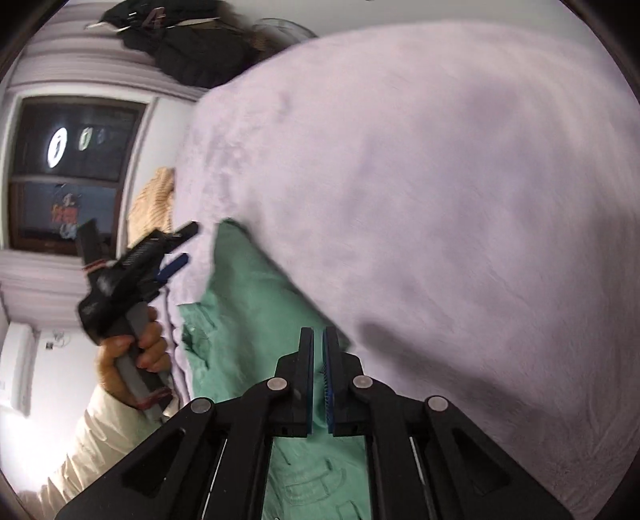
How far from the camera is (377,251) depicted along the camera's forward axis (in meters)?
0.12

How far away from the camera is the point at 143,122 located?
1.12m

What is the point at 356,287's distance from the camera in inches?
5.27

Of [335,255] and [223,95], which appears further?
[223,95]

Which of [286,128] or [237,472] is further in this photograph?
[286,128]

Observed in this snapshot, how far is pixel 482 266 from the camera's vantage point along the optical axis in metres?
0.07

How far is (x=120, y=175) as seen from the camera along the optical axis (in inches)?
51.59

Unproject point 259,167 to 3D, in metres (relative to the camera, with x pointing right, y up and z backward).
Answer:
(-0.057, 0.108, -0.231)

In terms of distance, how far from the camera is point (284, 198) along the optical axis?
194mm

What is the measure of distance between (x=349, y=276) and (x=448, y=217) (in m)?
0.07

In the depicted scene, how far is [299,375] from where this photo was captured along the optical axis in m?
0.09

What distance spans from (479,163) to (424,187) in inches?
1.11

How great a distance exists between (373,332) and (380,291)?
0.071 feet

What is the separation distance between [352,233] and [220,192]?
320mm

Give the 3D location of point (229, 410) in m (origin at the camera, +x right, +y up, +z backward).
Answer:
(-0.027, -0.043, -0.065)

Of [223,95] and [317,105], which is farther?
[223,95]

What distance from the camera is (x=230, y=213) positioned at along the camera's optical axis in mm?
322
